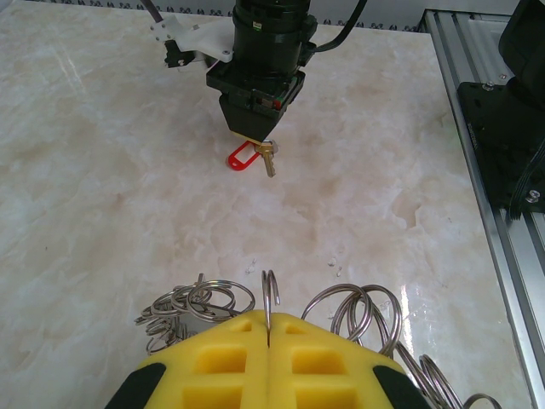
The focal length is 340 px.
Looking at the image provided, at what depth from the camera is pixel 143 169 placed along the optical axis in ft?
1.177

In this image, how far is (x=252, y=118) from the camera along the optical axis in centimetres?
30.5

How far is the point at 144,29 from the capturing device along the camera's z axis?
20.67 inches

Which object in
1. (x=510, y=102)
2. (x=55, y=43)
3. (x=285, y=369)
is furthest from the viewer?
(x=55, y=43)

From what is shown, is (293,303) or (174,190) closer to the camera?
(293,303)

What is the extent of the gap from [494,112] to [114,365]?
0.442 m

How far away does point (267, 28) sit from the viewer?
0.779 feet

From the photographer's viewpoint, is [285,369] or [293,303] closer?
[285,369]

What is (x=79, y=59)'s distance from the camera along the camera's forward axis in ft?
1.566

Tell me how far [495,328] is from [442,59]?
39.0 cm

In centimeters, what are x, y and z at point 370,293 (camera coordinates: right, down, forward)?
(8.8, 7.3, 28.2)

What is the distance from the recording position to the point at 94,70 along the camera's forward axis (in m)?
0.461

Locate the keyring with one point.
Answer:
(268, 293)

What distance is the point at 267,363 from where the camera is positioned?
65mm

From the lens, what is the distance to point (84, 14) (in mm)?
551

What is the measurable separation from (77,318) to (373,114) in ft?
1.242

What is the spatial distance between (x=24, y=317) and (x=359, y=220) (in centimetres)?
30.1

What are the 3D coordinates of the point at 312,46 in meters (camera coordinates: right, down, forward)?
(0.042, -0.150, 0.312)
